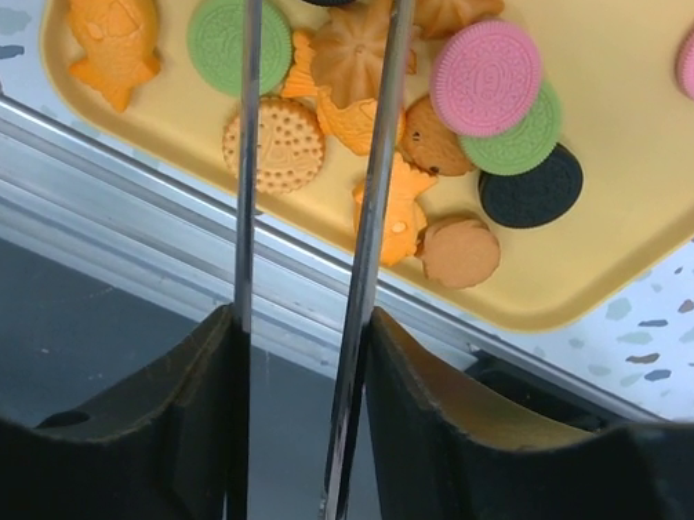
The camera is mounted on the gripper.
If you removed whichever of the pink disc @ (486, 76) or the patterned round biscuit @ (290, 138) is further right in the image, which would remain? the patterned round biscuit
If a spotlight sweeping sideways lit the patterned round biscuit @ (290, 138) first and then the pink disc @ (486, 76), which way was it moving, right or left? right
